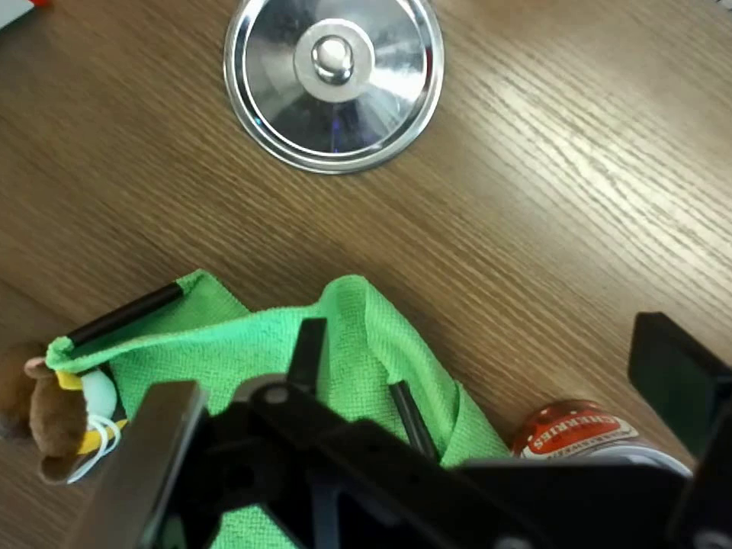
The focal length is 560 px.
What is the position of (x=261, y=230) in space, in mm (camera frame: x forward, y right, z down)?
(278, -51, -22)

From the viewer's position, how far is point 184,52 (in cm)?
27.2

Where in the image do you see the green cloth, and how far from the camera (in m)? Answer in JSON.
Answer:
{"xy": [228, 358], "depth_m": 0.266}

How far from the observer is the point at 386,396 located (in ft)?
0.910

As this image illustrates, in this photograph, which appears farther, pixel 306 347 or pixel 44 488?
pixel 44 488

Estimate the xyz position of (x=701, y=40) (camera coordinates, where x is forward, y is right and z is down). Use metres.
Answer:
(0.263, 0.161, -0.113)

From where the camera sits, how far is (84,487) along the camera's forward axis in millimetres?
290

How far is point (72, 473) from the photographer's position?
0.239m

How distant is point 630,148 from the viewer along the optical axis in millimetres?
265

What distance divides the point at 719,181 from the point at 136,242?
28.5 centimetres

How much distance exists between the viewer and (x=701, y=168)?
0.264m

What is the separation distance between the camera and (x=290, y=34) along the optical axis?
0.874 ft

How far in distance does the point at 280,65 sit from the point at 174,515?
0.744 feet

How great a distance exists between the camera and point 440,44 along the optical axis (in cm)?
26.4

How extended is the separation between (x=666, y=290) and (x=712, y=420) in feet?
0.530

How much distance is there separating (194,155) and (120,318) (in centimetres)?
8.5

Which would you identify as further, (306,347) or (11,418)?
(11,418)

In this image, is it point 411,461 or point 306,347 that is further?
point 306,347
